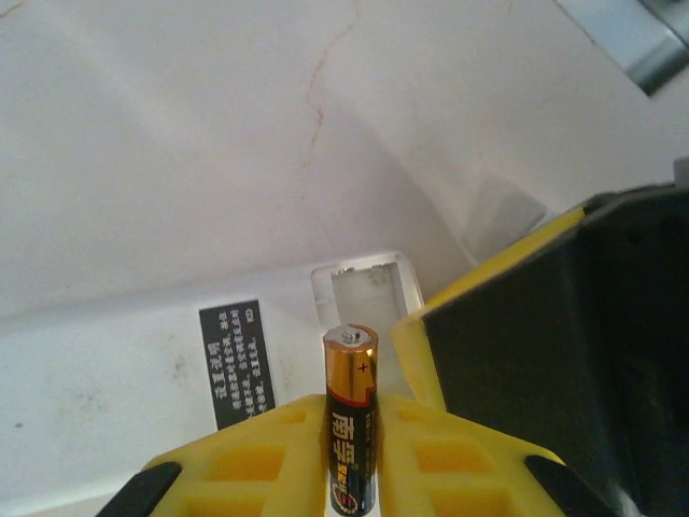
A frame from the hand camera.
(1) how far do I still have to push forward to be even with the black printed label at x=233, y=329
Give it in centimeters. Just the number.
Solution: 3.3
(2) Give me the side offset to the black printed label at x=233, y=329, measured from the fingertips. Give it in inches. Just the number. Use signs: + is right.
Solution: -1.4
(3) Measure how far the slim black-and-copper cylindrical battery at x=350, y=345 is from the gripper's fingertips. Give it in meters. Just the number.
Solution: 0.023
